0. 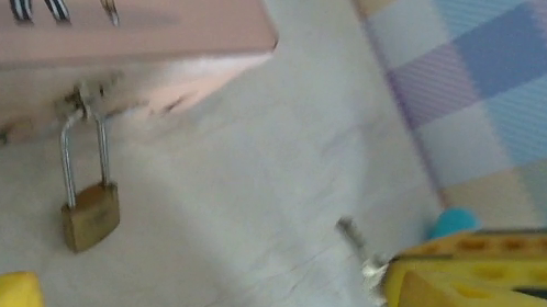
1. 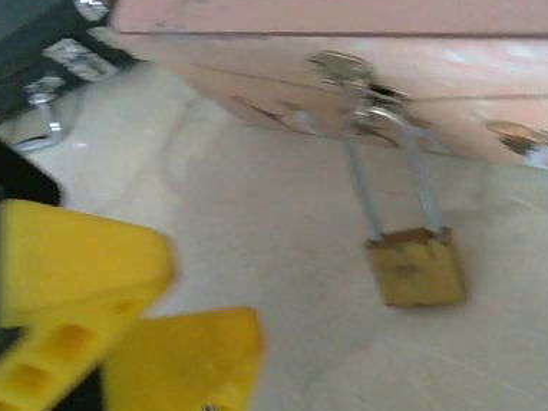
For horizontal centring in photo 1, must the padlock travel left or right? Left.
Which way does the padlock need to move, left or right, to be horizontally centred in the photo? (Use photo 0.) Right.
